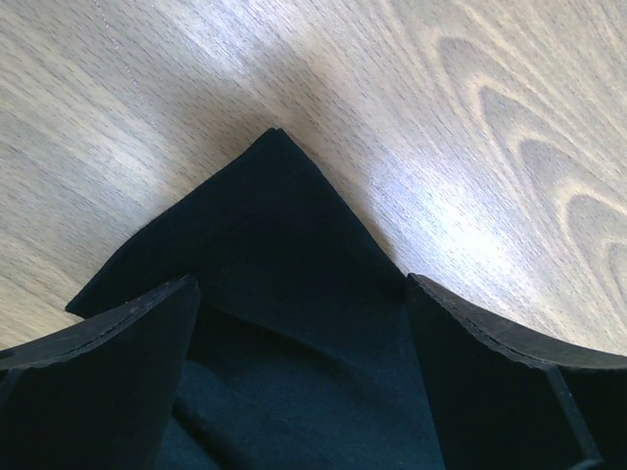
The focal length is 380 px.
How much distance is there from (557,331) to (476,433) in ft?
0.41

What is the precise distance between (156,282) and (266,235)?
4.7 centimetres

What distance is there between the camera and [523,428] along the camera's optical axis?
0.226 ft

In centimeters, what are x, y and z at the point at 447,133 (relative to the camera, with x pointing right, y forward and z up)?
(4.9, 14.3, 4.0)

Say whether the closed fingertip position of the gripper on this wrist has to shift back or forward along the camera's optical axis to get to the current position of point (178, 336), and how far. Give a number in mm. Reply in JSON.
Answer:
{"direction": "back", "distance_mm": 19}

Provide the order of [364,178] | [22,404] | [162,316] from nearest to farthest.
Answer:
[22,404]
[162,316]
[364,178]

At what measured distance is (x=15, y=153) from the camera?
5.10 inches

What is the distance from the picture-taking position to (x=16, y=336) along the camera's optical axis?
15.3cm

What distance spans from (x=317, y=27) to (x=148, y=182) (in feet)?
0.26

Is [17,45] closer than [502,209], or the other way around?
[17,45]

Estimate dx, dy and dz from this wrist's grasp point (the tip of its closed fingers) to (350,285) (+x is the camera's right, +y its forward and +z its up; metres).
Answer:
(0.020, 0.008, -0.002)

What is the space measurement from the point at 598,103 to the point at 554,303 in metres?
0.09

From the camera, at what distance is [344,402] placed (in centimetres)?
17.9

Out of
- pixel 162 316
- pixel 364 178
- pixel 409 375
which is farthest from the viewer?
pixel 409 375

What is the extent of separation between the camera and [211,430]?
17.7 centimetres

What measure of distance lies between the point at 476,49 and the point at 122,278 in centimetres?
15.5

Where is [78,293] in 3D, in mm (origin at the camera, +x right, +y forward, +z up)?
(-94, 150, -21)

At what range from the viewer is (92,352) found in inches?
3.17

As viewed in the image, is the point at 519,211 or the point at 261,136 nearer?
the point at 261,136

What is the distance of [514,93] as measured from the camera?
0.14 metres

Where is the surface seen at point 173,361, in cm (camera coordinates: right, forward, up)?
(-4.7, 12.7, -4.0)

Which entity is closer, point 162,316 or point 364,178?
point 162,316

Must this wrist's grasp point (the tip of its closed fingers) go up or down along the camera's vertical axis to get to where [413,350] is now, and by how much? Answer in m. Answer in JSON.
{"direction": "down", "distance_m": 0.033}

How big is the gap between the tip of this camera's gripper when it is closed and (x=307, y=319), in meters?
0.02

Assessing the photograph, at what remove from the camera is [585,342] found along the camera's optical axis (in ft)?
0.62

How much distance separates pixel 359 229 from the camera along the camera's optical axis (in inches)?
5.94

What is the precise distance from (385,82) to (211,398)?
15.0cm
